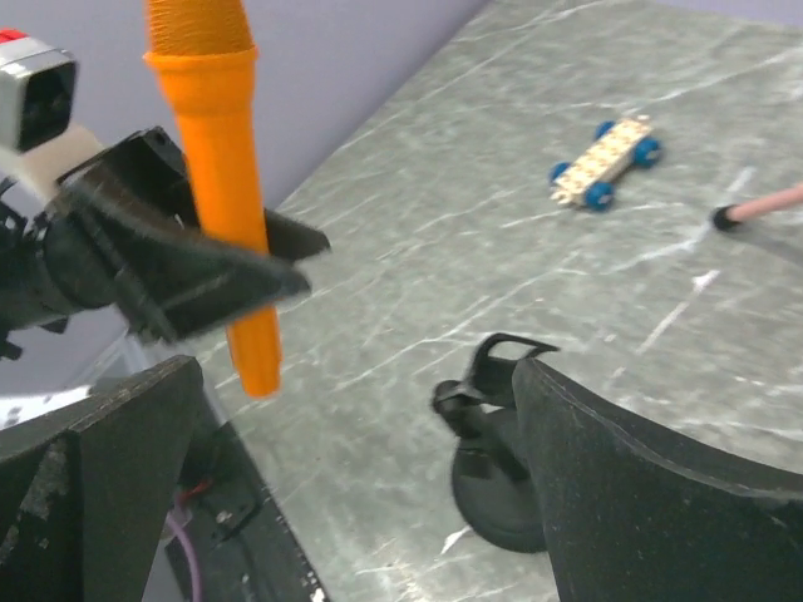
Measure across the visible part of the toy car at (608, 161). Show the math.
True size ≈ 11.2 cm
Edges: (563, 204), (650, 124)
Size in the image = √((650 - 563)² + (204 - 124)²) = 118 px
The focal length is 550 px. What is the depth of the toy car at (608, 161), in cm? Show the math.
Distance from the camera = focal length · true size / size in the image = 550 · 11.2 / 118 = 52.2 cm
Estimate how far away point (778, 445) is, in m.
0.38
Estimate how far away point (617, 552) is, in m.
0.09
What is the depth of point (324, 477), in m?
0.53
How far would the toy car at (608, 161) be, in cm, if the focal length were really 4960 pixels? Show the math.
Distance from the camera = focal length · true size / size in the image = 4960 · 11.2 / 118 = 470.8 cm
